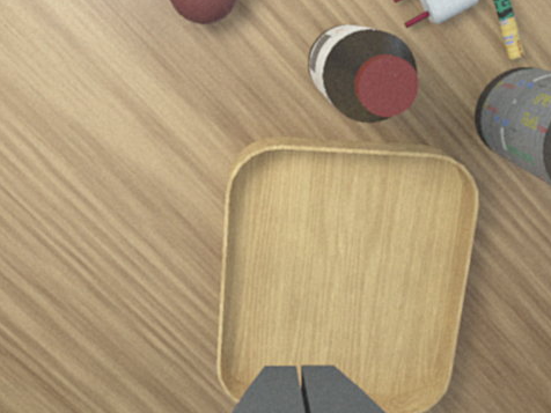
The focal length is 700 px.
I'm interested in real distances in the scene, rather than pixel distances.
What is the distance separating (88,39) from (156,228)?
0.485 feet

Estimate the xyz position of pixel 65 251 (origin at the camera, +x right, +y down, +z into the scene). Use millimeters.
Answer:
(-164, 35, 537)

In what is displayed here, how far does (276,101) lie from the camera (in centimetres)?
51.3

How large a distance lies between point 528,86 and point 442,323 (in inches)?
8.00

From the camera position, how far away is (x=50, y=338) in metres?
0.56

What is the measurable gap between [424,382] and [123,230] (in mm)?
274

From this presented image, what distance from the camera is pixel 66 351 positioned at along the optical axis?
56.1cm

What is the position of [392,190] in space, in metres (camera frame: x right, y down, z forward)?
(0.088, -0.012, 0.533)

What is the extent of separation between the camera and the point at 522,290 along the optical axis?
1.849 ft

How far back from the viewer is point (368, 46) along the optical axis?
0.38 m

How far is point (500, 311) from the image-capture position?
568mm

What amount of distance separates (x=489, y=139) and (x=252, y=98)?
17.0 centimetres

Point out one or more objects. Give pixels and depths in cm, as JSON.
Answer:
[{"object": "tray", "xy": [346, 265], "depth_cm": 54.8}, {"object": "battery", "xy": [508, 26], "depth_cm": 49.6}, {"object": "bottle", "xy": [364, 72], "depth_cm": 35.2}]

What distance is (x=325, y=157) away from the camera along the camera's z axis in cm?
52.3

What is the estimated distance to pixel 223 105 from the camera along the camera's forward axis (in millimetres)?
512
